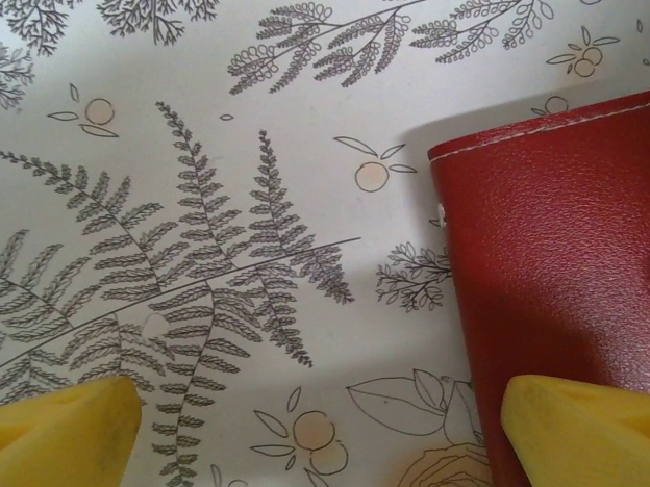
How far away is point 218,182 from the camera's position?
10.6 cm

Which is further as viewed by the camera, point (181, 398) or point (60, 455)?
point (181, 398)

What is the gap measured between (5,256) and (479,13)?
0.459 feet

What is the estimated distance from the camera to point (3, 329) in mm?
105

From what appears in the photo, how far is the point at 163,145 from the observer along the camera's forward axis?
4.18 inches

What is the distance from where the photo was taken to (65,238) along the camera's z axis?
0.106m

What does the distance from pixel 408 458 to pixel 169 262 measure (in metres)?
0.079

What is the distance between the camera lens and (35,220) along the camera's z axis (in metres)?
0.106

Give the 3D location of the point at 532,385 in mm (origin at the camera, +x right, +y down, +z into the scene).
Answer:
(45, 31, 86)

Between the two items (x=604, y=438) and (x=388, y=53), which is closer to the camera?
(x=604, y=438)

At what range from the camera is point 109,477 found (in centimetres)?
8.2

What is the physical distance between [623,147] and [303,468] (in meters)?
0.108

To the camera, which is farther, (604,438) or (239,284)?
(239,284)

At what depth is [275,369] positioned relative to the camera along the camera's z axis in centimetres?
10.4

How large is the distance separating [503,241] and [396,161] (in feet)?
0.109

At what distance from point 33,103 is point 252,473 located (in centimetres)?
11.2

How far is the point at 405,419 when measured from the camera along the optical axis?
4.04 inches

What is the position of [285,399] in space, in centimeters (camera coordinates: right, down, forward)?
(-1.0, 4.0, 10.3)

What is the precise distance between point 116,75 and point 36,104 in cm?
2.2

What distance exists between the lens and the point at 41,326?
10.5 cm

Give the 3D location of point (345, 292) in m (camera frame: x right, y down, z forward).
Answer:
(0.005, 0.013, 0.104)
